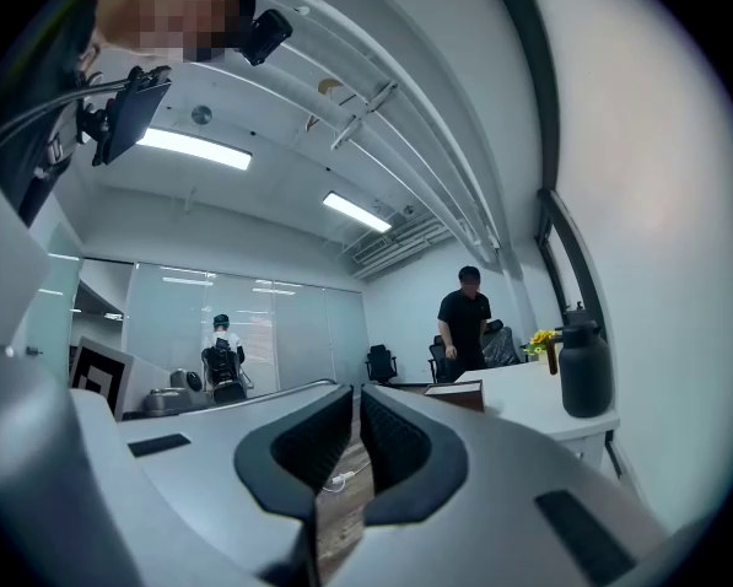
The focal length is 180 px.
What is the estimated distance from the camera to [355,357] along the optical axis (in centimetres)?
393.1

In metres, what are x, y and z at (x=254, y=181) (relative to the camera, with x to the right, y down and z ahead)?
(-1.640, -1.685, 2.240)

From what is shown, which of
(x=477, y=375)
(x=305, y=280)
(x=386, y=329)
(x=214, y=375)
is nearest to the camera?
(x=477, y=375)

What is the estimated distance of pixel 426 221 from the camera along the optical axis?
3321 millimetres

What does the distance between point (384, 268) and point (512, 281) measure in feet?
9.272

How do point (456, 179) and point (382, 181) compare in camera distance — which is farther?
point (382, 181)

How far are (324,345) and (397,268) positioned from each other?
2.391 metres

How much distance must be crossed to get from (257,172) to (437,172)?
8.021ft

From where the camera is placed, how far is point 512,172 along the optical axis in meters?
0.826

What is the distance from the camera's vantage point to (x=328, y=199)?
7.121 ft

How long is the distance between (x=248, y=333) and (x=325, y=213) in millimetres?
2496

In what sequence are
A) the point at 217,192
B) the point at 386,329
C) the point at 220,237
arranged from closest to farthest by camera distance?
the point at 217,192 < the point at 220,237 < the point at 386,329

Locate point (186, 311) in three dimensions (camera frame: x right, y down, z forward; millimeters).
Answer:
(-2570, 249, 1974)

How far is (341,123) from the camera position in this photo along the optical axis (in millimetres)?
708

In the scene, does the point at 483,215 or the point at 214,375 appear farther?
the point at 483,215

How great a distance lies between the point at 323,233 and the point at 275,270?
131.6 cm

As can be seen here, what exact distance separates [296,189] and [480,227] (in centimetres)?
264.7

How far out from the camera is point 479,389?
1.615ft

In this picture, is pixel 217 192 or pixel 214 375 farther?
pixel 217 192

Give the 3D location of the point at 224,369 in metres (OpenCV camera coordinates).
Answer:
(-1.427, 0.763, 1.492)

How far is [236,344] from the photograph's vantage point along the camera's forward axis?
1.718m

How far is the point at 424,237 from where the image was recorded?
337.8 cm

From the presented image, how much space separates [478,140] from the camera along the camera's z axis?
2.807ft
